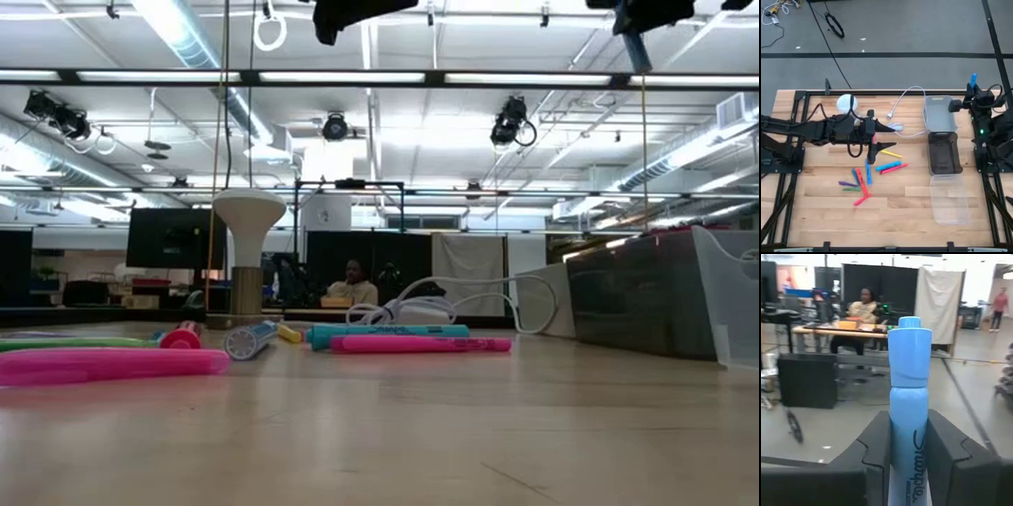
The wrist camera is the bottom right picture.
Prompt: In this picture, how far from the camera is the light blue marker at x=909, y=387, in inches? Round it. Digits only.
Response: 4

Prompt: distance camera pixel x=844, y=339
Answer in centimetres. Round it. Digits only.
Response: 286

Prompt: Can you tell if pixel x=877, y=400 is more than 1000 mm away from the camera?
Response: Yes.

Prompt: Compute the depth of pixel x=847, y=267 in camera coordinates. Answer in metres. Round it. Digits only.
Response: 4.13

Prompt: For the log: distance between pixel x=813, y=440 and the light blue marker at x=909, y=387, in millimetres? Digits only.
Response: 2098

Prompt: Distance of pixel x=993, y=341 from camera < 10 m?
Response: Yes.

